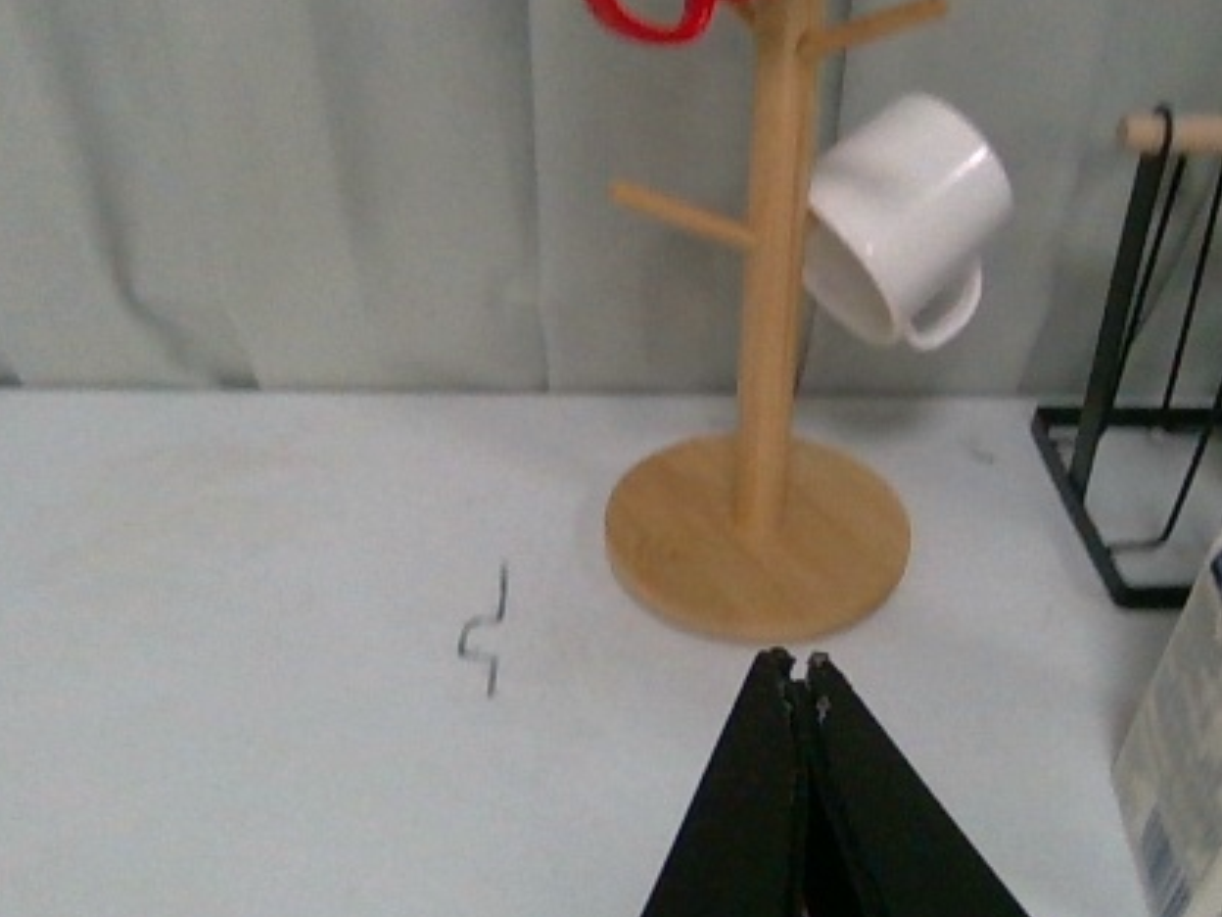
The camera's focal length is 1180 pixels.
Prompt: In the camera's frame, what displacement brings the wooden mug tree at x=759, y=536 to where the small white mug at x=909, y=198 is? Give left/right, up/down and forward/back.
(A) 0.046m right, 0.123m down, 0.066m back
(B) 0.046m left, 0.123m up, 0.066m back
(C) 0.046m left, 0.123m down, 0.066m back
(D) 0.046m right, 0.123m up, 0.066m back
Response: (D) 0.046m right, 0.123m up, 0.066m back

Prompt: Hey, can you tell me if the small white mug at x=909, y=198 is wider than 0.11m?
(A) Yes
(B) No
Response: (B) No

